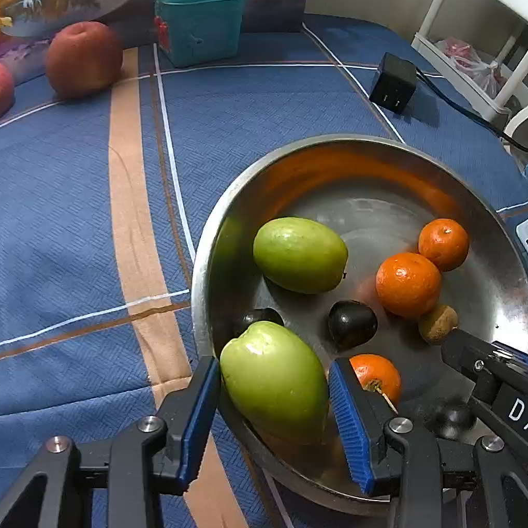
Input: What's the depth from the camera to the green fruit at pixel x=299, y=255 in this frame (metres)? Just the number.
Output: 0.15
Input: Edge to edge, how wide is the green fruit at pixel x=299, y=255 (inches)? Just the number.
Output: 2
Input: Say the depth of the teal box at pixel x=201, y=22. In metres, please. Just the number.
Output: 0.22
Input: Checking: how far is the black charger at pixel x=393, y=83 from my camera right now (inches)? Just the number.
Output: 10
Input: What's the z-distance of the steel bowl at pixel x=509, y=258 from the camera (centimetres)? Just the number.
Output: 19
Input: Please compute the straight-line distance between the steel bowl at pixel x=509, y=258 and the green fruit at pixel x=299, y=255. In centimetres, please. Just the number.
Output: 17
